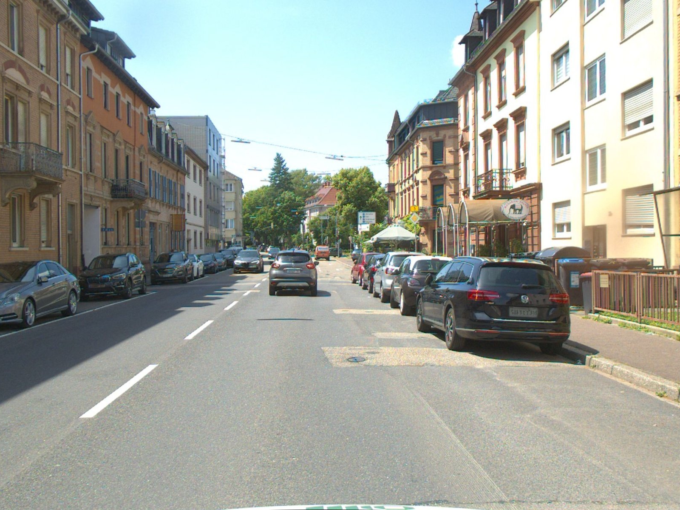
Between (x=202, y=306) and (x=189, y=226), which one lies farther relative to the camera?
(x=189, y=226)

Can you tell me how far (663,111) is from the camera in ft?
59.8

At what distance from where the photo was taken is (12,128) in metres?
24.0

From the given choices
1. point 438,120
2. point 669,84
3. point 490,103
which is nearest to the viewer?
point 669,84

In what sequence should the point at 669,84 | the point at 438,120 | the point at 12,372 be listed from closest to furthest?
1. the point at 12,372
2. the point at 669,84
3. the point at 438,120

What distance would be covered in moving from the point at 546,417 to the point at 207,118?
225 feet

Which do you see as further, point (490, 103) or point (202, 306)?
point (490, 103)

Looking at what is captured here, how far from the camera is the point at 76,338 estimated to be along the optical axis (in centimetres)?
1284

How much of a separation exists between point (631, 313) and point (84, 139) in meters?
25.8

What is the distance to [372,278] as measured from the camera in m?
26.2

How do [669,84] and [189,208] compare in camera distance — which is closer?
[669,84]

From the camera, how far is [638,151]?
64.4 feet

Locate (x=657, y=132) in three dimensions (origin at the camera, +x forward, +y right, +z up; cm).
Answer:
(1853, 848, 312)

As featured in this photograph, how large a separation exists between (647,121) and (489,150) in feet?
49.4

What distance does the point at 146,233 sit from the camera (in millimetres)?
44609

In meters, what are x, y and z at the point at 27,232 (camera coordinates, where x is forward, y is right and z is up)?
(24.89, -11.44, 0.80)

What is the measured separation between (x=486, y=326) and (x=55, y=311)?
1134 cm

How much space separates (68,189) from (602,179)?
69.5ft

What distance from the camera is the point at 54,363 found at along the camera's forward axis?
9681 millimetres

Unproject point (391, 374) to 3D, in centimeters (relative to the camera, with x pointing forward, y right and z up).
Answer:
(870, 65, -144)

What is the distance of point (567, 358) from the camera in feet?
35.2

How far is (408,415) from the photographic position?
21.4 feet

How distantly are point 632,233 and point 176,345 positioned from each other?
47.7ft
